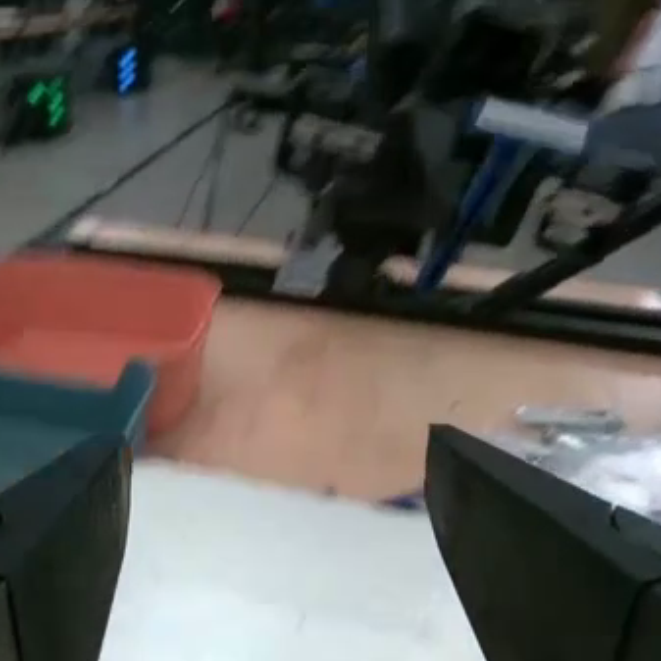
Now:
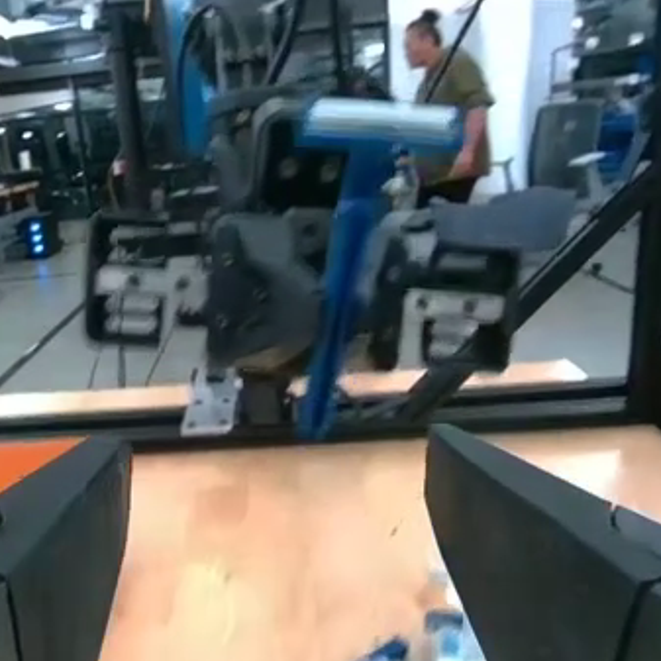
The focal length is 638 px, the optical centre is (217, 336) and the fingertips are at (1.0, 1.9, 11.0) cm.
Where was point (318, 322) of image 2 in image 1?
[450, 216]
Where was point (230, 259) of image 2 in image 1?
[382, 138]
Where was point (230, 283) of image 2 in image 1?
[382, 162]
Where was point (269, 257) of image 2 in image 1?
[431, 148]
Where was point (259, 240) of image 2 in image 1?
[428, 130]
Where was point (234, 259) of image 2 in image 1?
[386, 139]
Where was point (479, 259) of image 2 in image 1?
[612, 175]
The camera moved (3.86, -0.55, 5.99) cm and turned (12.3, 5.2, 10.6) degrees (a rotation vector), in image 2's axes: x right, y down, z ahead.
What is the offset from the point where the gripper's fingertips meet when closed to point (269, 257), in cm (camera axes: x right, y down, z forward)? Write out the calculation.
Match in image 1: (431, 148)
Lens distortion: small
Corrected for the turn = (431, 148) rotated by (-12.3, -5.2, -10.6) degrees = (338, 264)
Parallax in x = 338 - 269 = 69 px
Pixels from centre = 338 - 217 = 121 px
Depth = (focal length × move right - pixels from centre × move ahead) / parallax = (638 × 3.86 - 121 × 5.99) / 69 = (2462.68 - 724.79) / 69 = 1737.89 / 69 = 25.2 cm
Right of the camera = (x - centre x) × depth / focal length = (269 - 217) × 25.2 / 638 = 2.1 cm
Down from the camera = (y - centre y) × depth / focal length = (257 - 336) × 25.2 / 638 = -3.1 cm
From the fingertips = (right, down, depth) - fingertips = (2.1, -3.1, 25.2) - (1.0, 1.9, 11.0) = (1.1, -5.0, 14.2) cm
Between the fingers? no
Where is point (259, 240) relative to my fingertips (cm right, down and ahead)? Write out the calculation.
Match in image 1: (428, 130)
Lens distortion: small
Corrected for the turn = (428, 130) rotated by (-12.3, -5.2, -10.6) degrees = (331, 249)
Parallax in x = 331 - 259 = 72 px
Pixels from centre = 331 - 217 = 114 px
Depth = (focal length × move right - pixels from centre × move ahead) / parallax = (638 × 3.86 - 114 × 5.99) / 72 = (2462.68 - 682.86) / 72 = 1779.82 / 72 = 24.7 cm
Right of the camera = (x - centre x) × depth / focal length = (259 - 217) × 24.7 / 638 = 1.6 cm
Down from the camera = (y - centre y) × depth / focal length = (240 - 336) × 24.7 / 638 = -3.7 cm
From the fingertips = (right, down, depth) - fingertips = (1.6, -3.7, 24.7) - (1.0, 1.9, 11.0) = (0.6, -5.6, 13.7) cm
Between the fingers? no
